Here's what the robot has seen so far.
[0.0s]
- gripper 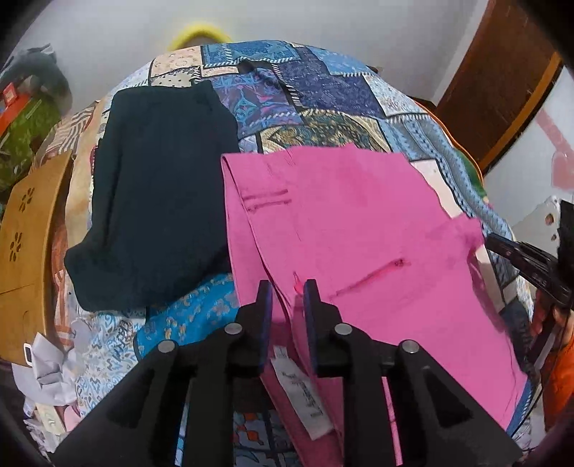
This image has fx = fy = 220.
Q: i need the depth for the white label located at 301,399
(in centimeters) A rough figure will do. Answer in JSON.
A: {"value_cm": 10}
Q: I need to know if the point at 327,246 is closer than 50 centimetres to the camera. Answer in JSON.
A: {"value": true}
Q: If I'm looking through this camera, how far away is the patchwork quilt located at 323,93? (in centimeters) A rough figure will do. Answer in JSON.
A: {"value_cm": 43}
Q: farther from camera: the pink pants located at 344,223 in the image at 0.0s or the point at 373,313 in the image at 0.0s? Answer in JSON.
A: {"value": "pink pants located at 344,223 in the image at 0.0s"}
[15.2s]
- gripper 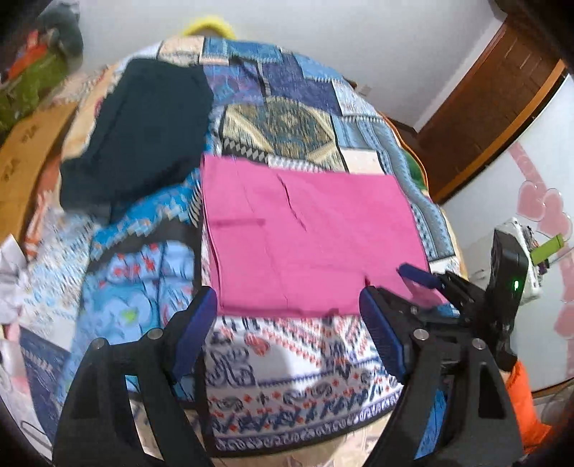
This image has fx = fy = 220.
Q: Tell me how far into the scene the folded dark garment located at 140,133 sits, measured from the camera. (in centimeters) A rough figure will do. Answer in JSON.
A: {"value_cm": 26}
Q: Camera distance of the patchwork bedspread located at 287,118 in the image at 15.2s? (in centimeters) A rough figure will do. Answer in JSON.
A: {"value_cm": 38}
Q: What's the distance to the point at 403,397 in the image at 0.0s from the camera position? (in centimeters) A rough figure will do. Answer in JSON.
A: {"value_cm": 5}
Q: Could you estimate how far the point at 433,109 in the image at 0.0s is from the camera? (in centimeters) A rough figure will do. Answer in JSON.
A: {"value_cm": 165}
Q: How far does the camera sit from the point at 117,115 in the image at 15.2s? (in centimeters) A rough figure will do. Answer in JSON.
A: {"value_cm": 25}
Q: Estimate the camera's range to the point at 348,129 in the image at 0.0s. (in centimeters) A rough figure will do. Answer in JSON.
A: {"value_cm": 31}
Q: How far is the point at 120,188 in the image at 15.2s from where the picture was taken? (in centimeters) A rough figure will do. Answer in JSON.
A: {"value_cm": 23}
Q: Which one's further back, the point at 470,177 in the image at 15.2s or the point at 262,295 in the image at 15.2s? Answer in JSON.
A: {"value": "point at 470,177 in the image at 15.2s"}
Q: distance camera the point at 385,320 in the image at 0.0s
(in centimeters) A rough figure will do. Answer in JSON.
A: {"value_cm": 16}
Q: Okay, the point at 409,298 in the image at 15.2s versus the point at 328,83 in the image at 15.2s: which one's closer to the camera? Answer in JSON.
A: {"value": "point at 409,298 in the image at 15.2s"}
